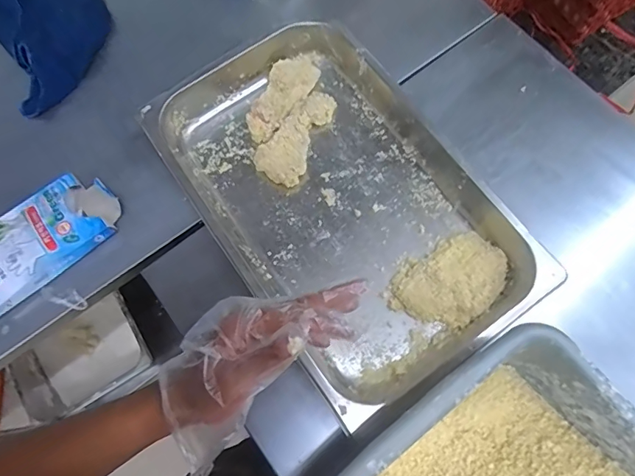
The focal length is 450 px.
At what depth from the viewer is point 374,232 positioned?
0.63 m

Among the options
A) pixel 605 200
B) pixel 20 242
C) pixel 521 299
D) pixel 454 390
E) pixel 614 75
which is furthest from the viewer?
pixel 614 75

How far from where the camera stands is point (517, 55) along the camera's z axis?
2.294ft

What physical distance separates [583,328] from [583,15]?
1329 mm

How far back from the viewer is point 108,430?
1.081 ft

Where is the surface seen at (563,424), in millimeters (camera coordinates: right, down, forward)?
(274, 207, 496)

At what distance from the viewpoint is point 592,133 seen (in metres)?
0.68

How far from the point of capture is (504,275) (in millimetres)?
586

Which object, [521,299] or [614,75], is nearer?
[521,299]

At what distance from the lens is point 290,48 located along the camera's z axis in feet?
2.29

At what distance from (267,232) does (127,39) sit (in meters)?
0.61

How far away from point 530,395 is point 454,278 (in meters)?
0.16

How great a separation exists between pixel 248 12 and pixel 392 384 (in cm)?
66.8

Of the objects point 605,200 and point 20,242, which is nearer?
point 20,242

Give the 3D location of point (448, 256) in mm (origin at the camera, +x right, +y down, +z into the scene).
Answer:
(177, 24, 600)

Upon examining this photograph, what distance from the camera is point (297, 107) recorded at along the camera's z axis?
66.6cm

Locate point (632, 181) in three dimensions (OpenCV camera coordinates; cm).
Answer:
(46.1, -8.2, 65.3)

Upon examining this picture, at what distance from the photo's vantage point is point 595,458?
46.6 cm

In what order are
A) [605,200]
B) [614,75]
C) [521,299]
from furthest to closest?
[614,75] → [605,200] → [521,299]

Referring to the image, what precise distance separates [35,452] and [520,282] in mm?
521

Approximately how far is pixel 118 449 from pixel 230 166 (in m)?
0.43

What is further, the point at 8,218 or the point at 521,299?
the point at 8,218

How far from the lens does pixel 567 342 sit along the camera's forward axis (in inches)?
17.06
